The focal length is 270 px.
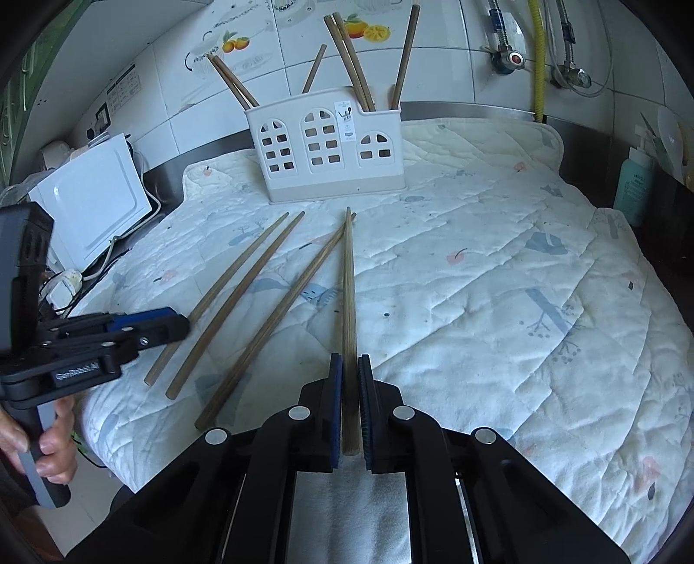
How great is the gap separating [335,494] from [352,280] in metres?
0.136

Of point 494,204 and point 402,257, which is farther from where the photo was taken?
point 494,204

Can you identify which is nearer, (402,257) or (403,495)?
(403,495)

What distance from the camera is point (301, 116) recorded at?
0.862 ft

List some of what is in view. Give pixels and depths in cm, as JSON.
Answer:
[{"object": "white holder", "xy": [330, 152], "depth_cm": 29.3}, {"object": "quilted mat", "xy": [499, 282], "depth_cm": 16.7}]

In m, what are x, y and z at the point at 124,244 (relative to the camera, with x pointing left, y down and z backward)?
(0.511, -0.116, -0.450)

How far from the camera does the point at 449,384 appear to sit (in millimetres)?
121

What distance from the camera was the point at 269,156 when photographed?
1.010 feet

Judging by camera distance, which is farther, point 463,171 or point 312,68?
point 463,171

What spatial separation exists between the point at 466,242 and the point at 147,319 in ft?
0.836

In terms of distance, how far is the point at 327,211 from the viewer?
29.7 centimetres

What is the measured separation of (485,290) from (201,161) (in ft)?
2.033

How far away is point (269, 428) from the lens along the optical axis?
71mm

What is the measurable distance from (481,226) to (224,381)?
9.86 inches

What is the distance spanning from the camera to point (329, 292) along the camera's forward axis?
189 millimetres

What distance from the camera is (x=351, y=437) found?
10.3cm

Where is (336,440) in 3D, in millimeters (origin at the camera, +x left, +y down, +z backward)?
(3, 45, -74)

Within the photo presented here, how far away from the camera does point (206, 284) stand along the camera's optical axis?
226mm
